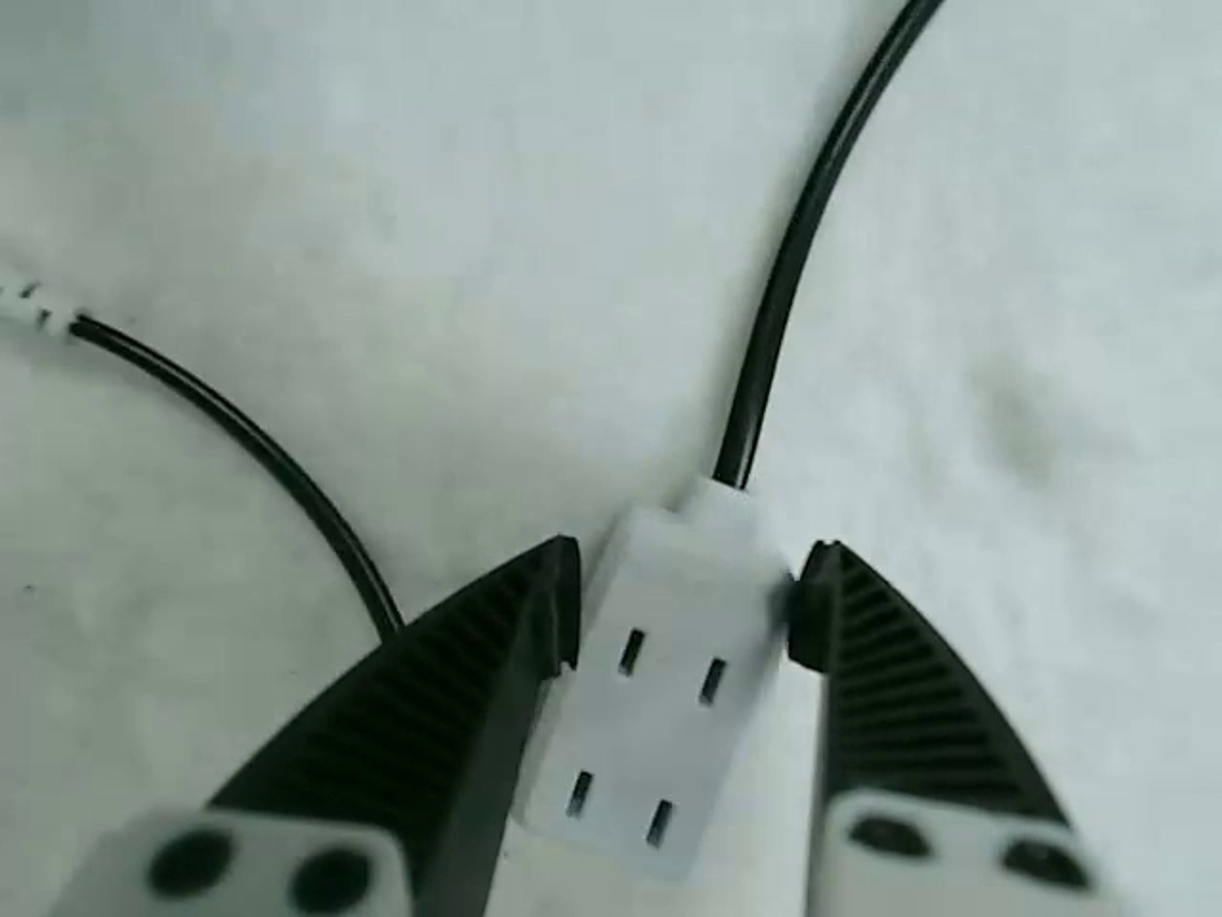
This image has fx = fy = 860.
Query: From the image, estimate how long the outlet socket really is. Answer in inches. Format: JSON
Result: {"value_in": 2.4}
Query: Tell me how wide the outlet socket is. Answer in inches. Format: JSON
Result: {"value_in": 1.1}
